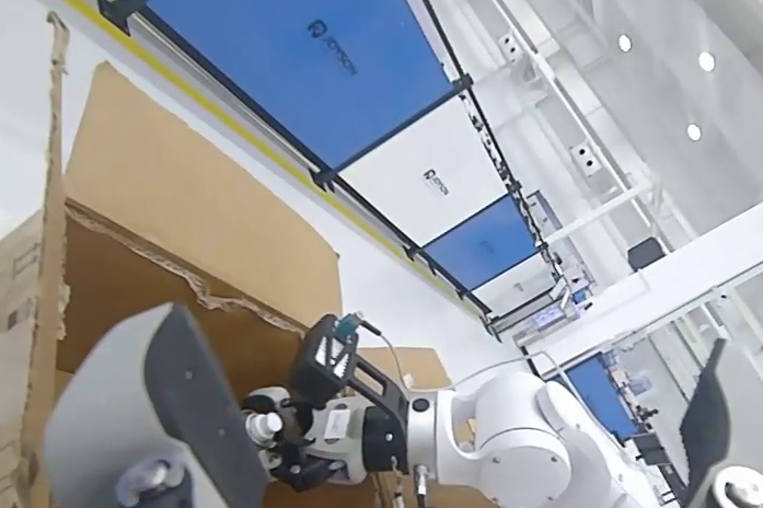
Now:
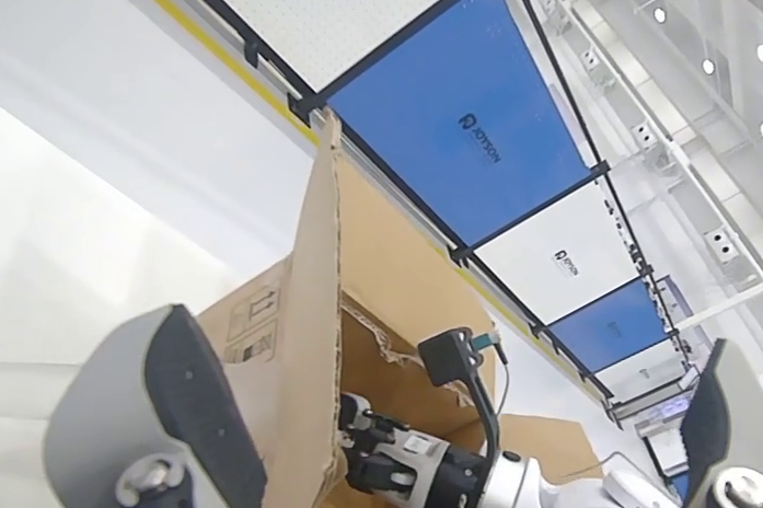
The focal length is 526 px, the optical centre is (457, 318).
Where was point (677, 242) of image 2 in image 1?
[545, 157]
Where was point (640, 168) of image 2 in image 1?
[507, 81]
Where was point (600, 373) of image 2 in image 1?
[477, 290]
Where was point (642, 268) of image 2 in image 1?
[510, 185]
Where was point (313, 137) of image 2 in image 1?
[135, 47]
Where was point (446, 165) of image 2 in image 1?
[299, 81]
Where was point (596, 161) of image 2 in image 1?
[458, 75]
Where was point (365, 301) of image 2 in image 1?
[168, 244]
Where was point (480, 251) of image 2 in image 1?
[344, 173]
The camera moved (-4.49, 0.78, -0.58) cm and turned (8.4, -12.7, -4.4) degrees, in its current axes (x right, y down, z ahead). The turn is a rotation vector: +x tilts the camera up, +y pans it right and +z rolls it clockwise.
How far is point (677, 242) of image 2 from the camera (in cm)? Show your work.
In image 1: (545, 157)
Lens distortion: small
Corrected for the turn = (545, 157) rotated by (-8.4, 12.7, 4.4) degrees = (676, 243)
Disparity in x = 676 - 677 = -1 px, too small to triangulate
Depth by eye: about 793.2 cm
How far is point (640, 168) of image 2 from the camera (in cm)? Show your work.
In image 1: (507, 81)
Lens distortion: small
Corrected for the turn = (507, 81) rotated by (-8.4, 12.7, 4.4) degrees = (639, 169)
Disparity in x = 639 - 640 = -1 px, too small to triangulate
Depth by eye: about 822.7 cm
